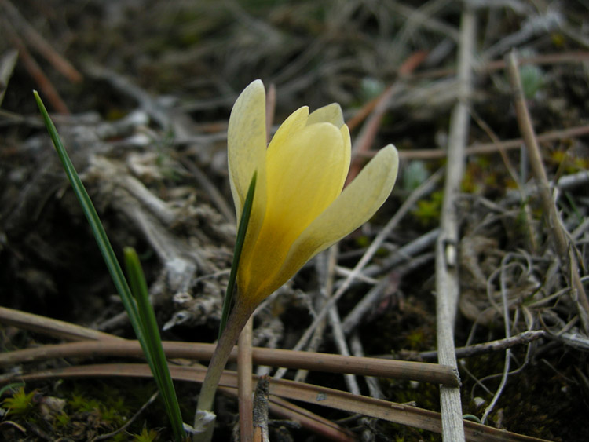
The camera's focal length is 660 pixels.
What's the distance from my viewpoint to the yellow crocus flower?

In camera coordinates, the yellow crocus flower has a depth of 9.5cm.

The grass-like leaf near <238, 253> or the spot at pixel <573, 357>: which one is farther away from the camera?

Comparing how far the grass-like leaf near <238, 253> and the spot at pixel <573, 357> are from the camera, the farther is the spot at pixel <573, 357>.

is the narrow grass blade near <92, 220> further away than 20cm from cam

nope

